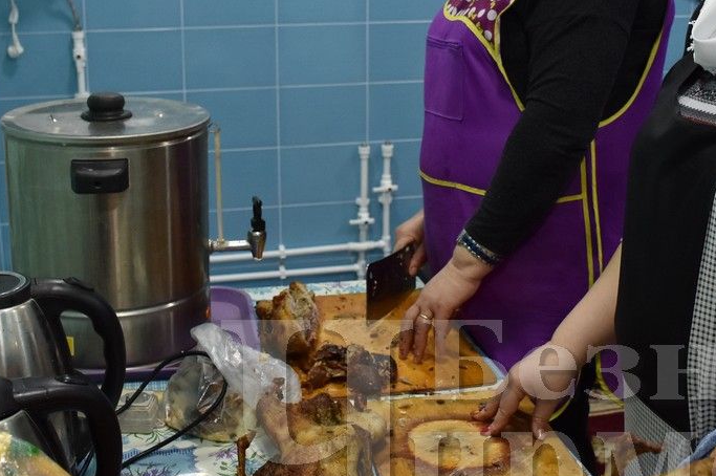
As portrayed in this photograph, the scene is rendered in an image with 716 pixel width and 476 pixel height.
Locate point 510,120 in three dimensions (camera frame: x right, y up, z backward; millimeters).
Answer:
(253, 196, -1709)

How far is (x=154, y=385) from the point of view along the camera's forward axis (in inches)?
57.8

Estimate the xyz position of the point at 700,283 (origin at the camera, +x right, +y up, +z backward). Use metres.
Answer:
(0.37, -0.05, -1.10)

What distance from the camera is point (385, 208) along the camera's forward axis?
10.6ft

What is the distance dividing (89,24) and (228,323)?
1548 mm

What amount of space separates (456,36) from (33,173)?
2.35ft

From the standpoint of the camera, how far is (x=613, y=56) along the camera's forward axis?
1.56 m

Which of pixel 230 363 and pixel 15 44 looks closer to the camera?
pixel 230 363

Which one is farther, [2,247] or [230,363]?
[2,247]

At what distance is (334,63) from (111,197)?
1.73 m

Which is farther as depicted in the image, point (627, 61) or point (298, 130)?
point (298, 130)

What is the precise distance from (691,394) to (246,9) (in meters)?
2.14

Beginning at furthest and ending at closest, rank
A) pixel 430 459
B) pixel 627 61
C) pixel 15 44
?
pixel 15 44, pixel 627 61, pixel 430 459

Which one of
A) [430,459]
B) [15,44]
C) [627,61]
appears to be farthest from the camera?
[15,44]

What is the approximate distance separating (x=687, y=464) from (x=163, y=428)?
2.71ft

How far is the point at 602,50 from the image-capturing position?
61.0 inches

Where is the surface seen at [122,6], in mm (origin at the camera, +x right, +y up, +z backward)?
(-657, 647, -2920)

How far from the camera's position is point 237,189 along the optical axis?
3166 millimetres

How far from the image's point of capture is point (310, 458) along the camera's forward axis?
114 centimetres

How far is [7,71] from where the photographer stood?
291 centimetres

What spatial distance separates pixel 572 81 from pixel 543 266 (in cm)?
32

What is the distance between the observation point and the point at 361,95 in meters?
3.14

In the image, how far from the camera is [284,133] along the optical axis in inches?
123
